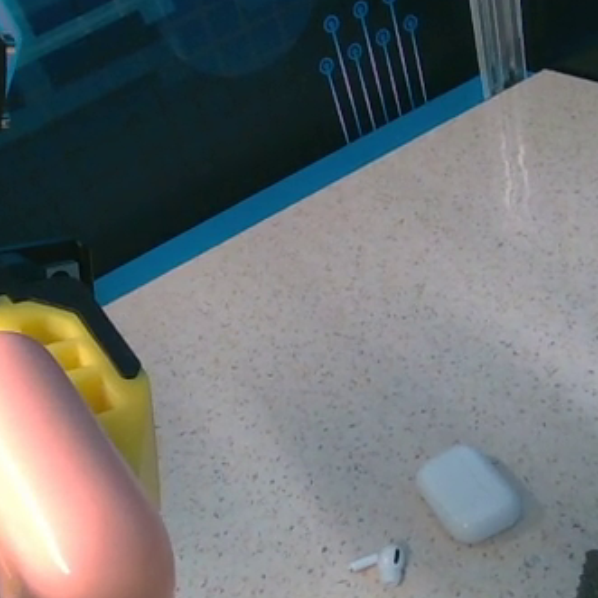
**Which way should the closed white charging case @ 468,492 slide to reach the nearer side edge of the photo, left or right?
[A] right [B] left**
[A]

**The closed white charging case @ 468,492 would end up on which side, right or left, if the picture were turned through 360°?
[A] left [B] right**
[B]

